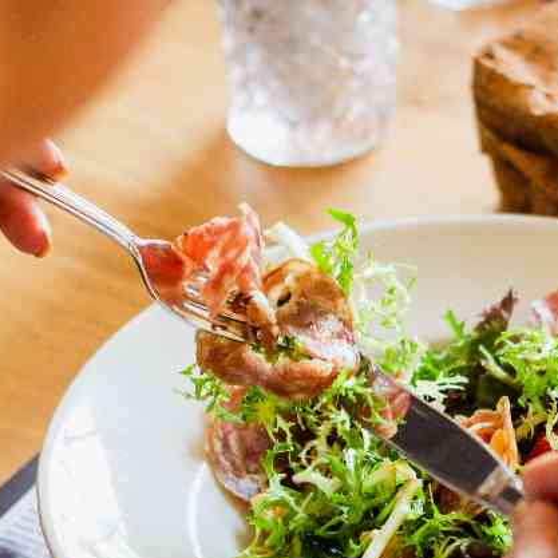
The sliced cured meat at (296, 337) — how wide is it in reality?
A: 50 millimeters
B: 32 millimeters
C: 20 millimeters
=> A
